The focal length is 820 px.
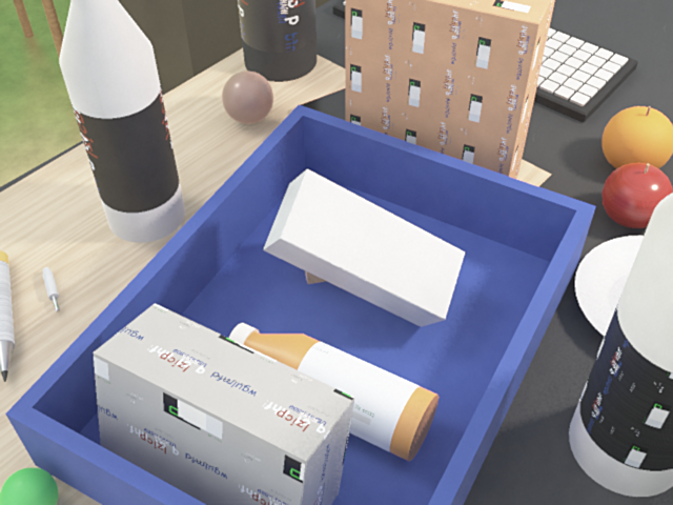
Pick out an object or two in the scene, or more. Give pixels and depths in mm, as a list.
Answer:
- bottle (375, 391): 603 mm
- plug (51, 287): 736 mm
- box (365, 249): 658 mm

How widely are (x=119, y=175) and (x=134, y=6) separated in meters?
1.63

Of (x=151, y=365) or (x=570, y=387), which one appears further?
(x=570, y=387)

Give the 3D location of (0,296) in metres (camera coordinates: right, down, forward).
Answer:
(-0.295, 0.038, 0.718)

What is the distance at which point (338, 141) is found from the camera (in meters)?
0.80

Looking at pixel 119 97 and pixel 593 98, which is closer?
pixel 119 97

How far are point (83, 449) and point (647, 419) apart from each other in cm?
37.6

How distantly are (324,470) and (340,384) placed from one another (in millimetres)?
81

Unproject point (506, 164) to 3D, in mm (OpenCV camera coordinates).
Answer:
(159, -82, 763)

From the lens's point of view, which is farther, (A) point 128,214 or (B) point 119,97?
(A) point 128,214

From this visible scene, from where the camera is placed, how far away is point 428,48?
0.71 meters

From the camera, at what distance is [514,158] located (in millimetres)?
772

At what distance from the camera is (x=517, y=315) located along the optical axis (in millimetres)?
718

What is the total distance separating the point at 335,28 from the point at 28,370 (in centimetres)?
57.8

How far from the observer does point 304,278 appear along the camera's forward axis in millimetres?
749

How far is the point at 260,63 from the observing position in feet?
3.10

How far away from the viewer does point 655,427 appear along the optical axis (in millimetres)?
538

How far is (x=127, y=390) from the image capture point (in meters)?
0.56
